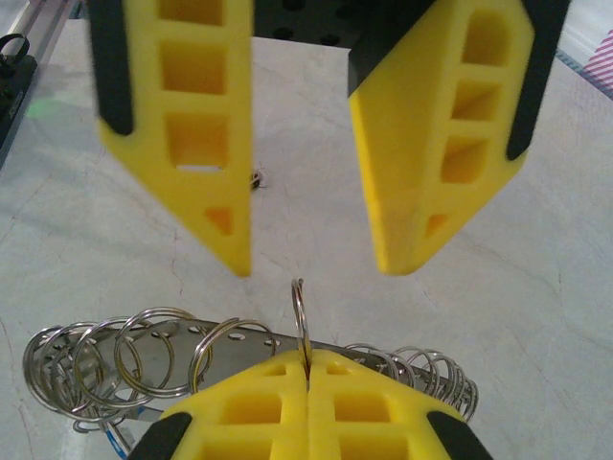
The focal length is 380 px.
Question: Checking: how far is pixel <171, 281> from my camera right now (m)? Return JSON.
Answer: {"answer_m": 0.274}

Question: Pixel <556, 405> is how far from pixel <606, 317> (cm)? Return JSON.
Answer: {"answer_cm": 9.2}

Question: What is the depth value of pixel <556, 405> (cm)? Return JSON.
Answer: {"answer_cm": 23.5}

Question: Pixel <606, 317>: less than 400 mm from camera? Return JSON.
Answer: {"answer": true}

